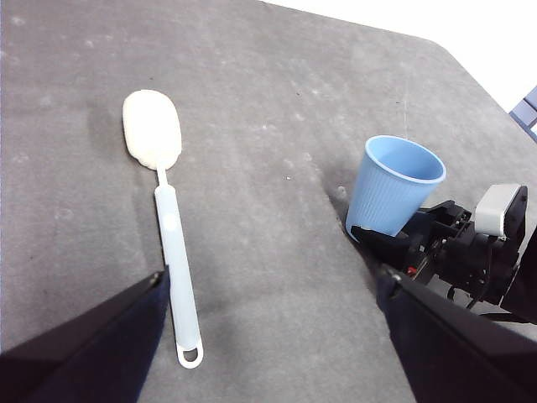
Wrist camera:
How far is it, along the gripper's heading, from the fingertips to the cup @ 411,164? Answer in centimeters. ~28.3 cm
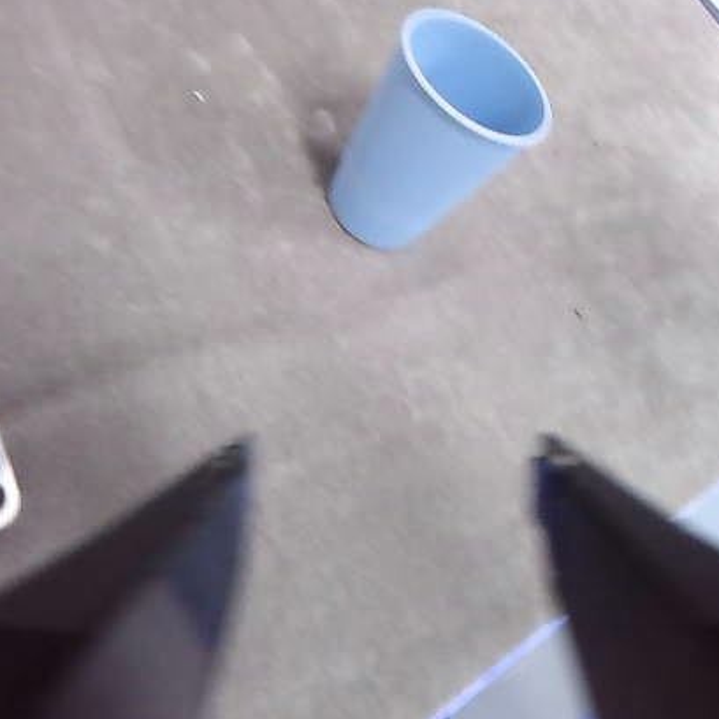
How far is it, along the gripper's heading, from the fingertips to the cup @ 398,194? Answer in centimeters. ~27.5 cm
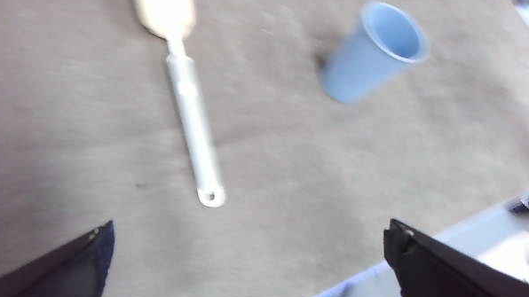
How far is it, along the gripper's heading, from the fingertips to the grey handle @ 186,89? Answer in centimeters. ~28.8 cm
